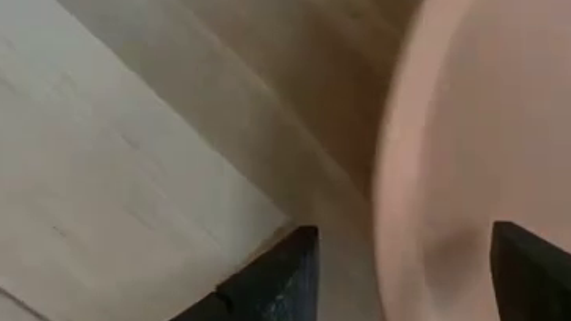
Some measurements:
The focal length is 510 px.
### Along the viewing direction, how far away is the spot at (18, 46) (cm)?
Approx. 11.2cm

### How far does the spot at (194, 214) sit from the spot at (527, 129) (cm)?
Approx. 7.6cm

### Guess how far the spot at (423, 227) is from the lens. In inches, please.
Approx. 4.4in

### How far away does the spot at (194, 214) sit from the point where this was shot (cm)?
Approx. 11.8cm

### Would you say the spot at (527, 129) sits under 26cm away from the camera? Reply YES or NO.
YES

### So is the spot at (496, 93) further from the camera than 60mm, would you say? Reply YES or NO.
YES

